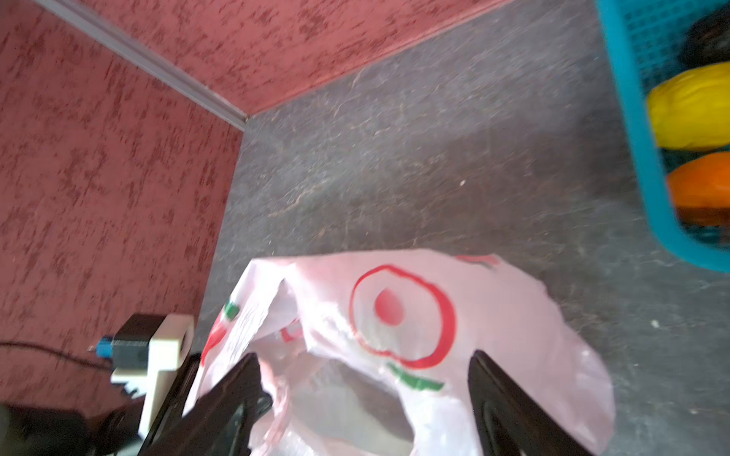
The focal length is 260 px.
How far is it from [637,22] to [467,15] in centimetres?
23.2

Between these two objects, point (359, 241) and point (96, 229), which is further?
point (96, 229)

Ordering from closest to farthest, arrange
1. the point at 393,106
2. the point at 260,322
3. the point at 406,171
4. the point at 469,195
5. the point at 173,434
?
the point at 173,434
the point at 260,322
the point at 469,195
the point at 406,171
the point at 393,106

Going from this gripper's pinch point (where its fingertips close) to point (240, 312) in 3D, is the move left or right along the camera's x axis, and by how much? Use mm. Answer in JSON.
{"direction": "left", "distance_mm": 85}

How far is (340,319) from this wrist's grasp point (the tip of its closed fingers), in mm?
42

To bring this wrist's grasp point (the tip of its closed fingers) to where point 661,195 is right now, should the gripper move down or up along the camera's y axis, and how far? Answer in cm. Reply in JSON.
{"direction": "up", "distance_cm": 6.8}

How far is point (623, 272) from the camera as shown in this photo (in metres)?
0.257

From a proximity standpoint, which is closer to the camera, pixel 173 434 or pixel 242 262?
pixel 173 434

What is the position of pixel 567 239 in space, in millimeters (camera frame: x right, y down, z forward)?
(233, 19, 289)

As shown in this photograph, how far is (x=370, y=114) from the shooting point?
51.1cm

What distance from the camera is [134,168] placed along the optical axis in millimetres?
624

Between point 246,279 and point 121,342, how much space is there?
0.112 meters

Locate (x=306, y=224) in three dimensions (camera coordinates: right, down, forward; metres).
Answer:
(-0.115, 0.005, 0.537)

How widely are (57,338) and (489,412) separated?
80.5 cm

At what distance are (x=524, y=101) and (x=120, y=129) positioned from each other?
0.836 m

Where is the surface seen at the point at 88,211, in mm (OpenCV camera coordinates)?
(-594, -21, 556)

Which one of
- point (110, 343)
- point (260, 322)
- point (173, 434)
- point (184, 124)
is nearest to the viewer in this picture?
point (173, 434)

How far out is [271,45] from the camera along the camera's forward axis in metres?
0.571

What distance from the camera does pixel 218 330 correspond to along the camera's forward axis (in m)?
0.193

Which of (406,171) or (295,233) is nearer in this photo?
(406,171)

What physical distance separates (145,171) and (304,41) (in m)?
0.495

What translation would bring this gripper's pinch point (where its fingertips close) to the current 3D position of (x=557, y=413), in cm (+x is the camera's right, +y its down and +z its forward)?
(11.6, 5.5, 5.5)

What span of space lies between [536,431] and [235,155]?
945 mm

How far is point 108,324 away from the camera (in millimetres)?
580

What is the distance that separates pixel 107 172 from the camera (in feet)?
1.908

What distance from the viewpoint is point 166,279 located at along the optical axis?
673mm

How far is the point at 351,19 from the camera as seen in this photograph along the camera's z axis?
1.612 feet
